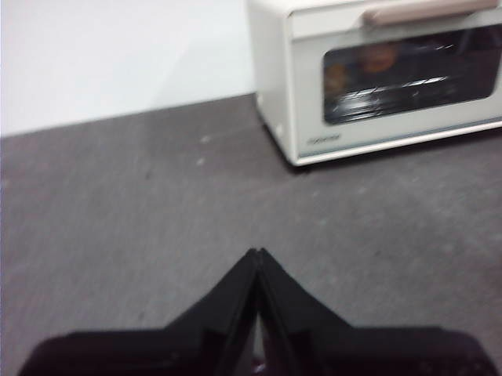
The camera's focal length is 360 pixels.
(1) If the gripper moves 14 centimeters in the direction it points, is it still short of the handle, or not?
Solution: Yes.
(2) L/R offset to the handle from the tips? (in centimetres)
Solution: Right: 13.0 centimeters.
